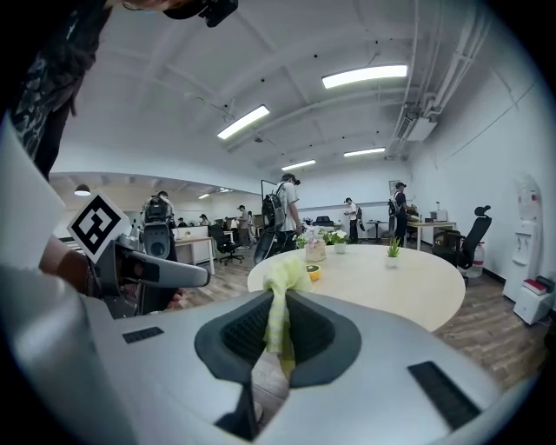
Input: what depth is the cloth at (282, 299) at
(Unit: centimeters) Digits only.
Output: 8.2
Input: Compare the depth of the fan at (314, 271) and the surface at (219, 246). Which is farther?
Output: surface at (219, 246)
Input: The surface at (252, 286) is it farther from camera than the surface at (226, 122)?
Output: no
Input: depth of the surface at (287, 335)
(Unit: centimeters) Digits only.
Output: 7.5
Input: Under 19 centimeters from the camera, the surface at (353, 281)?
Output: no
